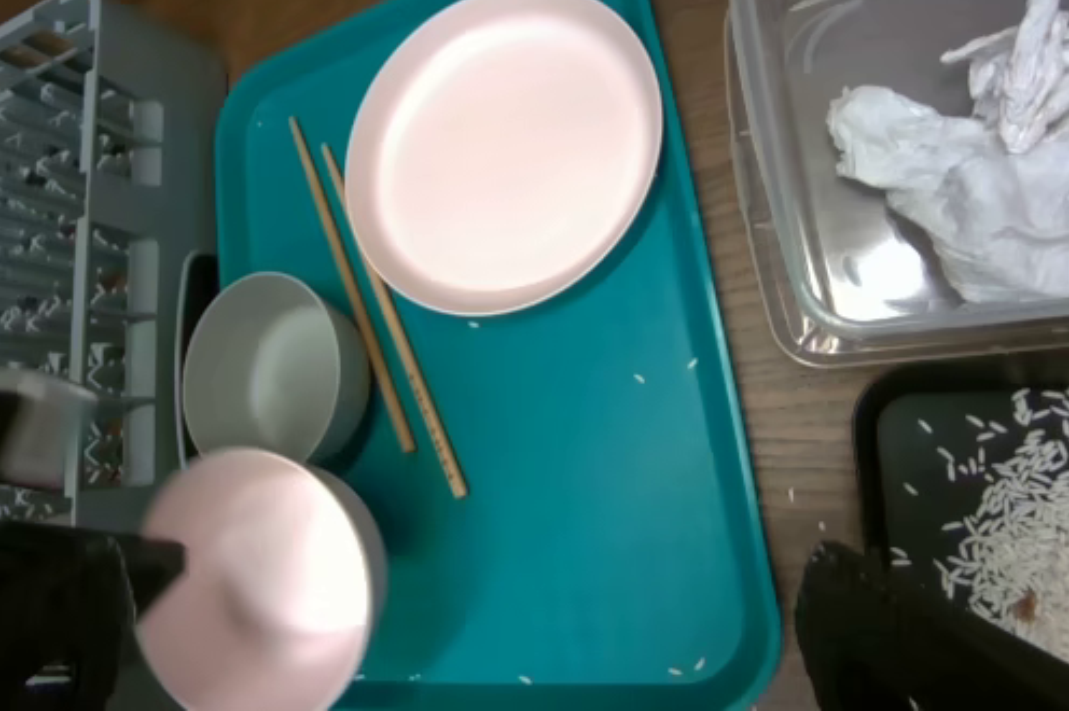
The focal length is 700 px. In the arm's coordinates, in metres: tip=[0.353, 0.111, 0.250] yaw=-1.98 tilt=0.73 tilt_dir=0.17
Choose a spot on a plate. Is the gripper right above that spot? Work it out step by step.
Plate: at (505, 136)
Going straight down, the gripper lands at: (708, 480)
Offset right in the image ≈ -0.099 m
Offset up in the image ≈ 0.186 m
Image right, in the arm's axes = (cos(yaw), sin(yaw)) = (cos(-1.98), sin(-1.98)) = (-0.398, -0.917)
Image up, in the arm's axes = (-sin(yaw), cos(yaw)) = (0.917, -0.398)
Move = offset right · image right + offset up · image up = -0.099 · (-0.398, -0.917) + 0.186 · (0.917, -0.398) = (0.210, 0.017) m
New position = tip + move = (0.353, 0.111) + (0.210, 0.017) = (0.563, 0.128) m
Length of the move = √(0.210² + 0.017²) = 0.211 m
Lined up (within 0.02 m)? 0.211 ≥ 0.02, so no
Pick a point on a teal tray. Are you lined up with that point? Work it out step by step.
Teal tray: at (582, 580)
Going straight down, the gripper lands at: (708, 480)
Offset right in the image ≈ -0.060 m
Offset up in the image ≈ -0.050 m
Image right, in the arm's axes = (cos(yaw), sin(yaw)) = (cos(-1.98), sin(-1.98)) = (-0.398, -0.917)
Image up, in the arm's axes = (-sin(yaw), cos(yaw)) = (0.917, -0.398)
Move = offset right · image right + offset up · image up = -0.060 · (-0.398, -0.917) + (-0.050) · (0.917, -0.398) = (-0.022, 0.075) m
New position = tip + move = (0.353, 0.111) + (-0.022, 0.075) = (0.331, 0.186) m
Length of the move = √((-0.022)² + 0.075²) = 0.078 m
Lined up (within 0.02 m)? 0.078 ≥ 0.02, so no
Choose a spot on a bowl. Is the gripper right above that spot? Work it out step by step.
Bowl: at (276, 369)
Going straight down, the gripper lands at: (708, 480)
Offset right in the image ≈ -0.260 m
Offset up in the image ≈ 0.061 m
Image right, in the arm's axes = (cos(yaw), sin(yaw)) = (cos(-1.98), sin(-1.98)) = (-0.398, -0.917)
Image up, in the arm's axes = (-sin(yaw), cos(yaw)) = (0.917, -0.398)
Move = offset right · image right + offset up · image up = -0.260 · (-0.398, -0.917) + 0.061 · (0.917, -0.398) = (0.159, 0.214) m
New position = tip + move = (0.353, 0.111) + (0.159, 0.214) = (0.512, 0.325) m
Length of the move = √(0.159² + 0.214²) = 0.267 m
Lined up (within 0.02 m)? 0.267 ≥ 0.02, so no
